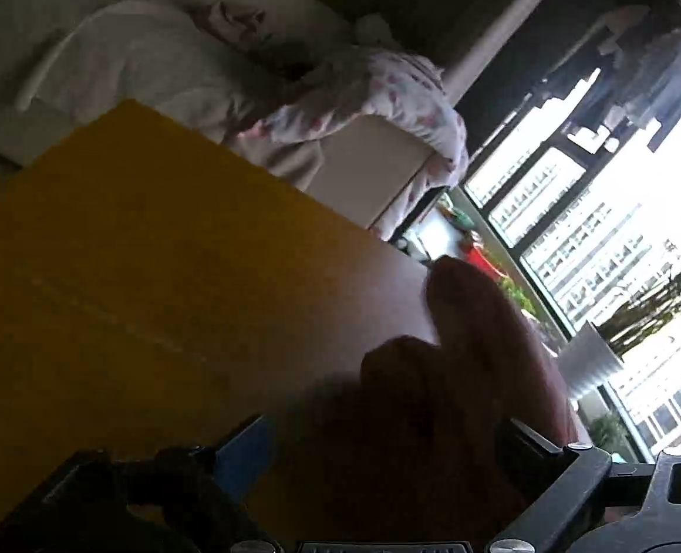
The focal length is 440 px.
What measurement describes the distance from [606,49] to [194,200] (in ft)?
8.955

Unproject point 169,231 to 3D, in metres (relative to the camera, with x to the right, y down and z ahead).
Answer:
(-0.104, -0.029, 0.255)

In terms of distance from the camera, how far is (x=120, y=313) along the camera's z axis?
0.186m

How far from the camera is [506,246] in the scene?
3204 millimetres

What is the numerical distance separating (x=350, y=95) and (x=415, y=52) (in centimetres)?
60.8

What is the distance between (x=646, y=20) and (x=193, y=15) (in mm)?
2025

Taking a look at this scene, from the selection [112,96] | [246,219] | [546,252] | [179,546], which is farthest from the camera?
[546,252]

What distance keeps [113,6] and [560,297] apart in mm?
2811

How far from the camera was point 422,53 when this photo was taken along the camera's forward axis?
1288 millimetres

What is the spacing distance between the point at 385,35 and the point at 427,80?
1.537 ft

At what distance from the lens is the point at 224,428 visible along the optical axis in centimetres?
17.6

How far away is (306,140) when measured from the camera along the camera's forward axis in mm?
895

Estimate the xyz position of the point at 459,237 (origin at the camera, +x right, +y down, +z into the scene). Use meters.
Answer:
(0.908, -0.308, 3.296)

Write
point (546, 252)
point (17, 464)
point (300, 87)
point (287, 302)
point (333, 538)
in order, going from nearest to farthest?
point (17, 464)
point (333, 538)
point (287, 302)
point (300, 87)
point (546, 252)

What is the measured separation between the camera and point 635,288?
83.88 inches

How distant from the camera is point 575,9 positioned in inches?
45.94

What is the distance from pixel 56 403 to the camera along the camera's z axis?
0.133m

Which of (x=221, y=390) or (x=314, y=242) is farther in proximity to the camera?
(x=314, y=242)

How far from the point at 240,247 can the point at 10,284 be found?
0.161 metres

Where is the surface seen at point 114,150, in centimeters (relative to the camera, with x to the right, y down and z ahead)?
(-16.4, -9.4, 28.2)

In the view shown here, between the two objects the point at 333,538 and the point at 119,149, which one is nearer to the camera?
the point at 333,538

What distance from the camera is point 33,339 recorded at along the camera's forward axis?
0.145 m

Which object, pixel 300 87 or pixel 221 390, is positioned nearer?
pixel 221 390
